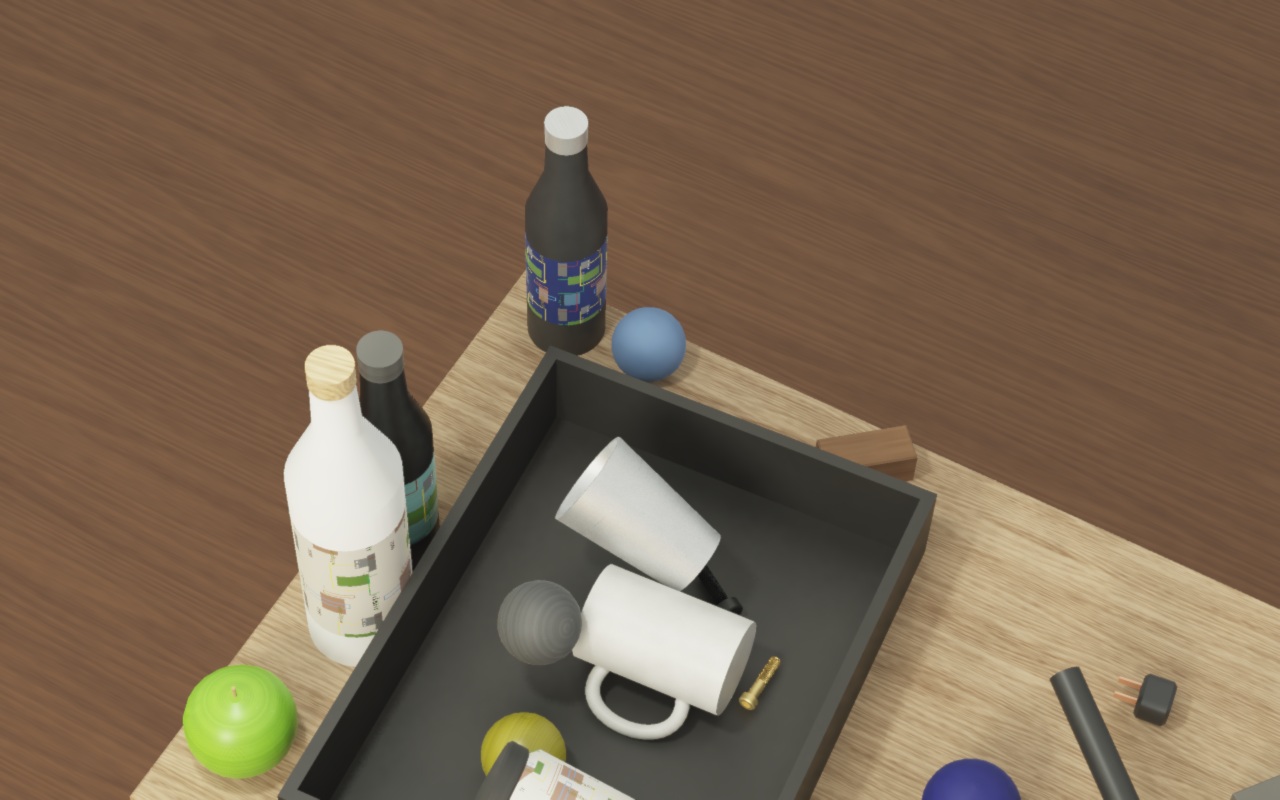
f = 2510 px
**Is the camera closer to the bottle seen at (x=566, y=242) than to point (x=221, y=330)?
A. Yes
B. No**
A.

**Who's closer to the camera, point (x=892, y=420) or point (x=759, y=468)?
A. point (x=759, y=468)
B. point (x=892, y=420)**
A.

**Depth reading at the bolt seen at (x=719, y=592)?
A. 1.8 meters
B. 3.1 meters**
A.

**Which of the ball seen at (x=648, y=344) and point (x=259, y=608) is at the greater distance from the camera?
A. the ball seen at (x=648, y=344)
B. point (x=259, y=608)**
B.

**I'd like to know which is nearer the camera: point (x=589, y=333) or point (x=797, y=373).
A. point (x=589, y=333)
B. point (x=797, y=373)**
A.

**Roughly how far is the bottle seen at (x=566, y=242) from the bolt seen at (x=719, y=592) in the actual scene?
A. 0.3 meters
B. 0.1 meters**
A.

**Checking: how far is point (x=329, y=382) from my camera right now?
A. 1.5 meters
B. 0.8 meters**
A.

